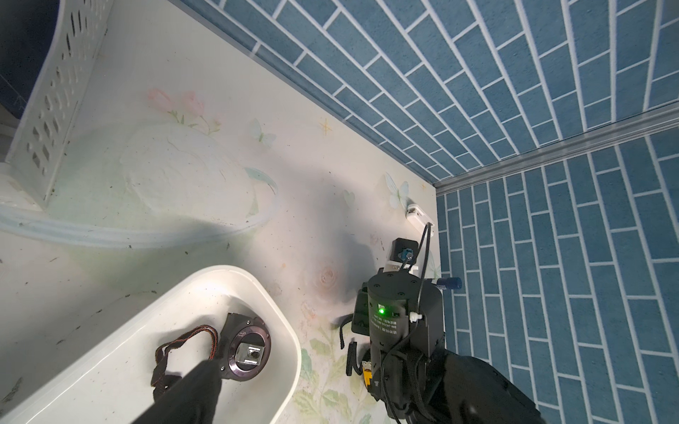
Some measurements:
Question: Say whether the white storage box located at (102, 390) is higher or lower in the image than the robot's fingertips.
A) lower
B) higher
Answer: A

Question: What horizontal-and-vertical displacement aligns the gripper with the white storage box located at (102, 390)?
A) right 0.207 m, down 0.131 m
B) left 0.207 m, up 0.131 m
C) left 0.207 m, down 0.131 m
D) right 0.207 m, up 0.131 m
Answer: C

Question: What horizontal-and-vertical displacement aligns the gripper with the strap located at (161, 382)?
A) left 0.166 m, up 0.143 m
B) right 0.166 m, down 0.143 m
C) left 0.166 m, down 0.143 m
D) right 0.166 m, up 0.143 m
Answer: C

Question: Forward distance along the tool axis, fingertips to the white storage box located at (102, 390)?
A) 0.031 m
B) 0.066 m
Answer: B

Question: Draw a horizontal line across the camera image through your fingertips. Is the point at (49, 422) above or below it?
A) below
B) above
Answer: A

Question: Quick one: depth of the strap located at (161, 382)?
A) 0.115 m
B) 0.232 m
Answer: B

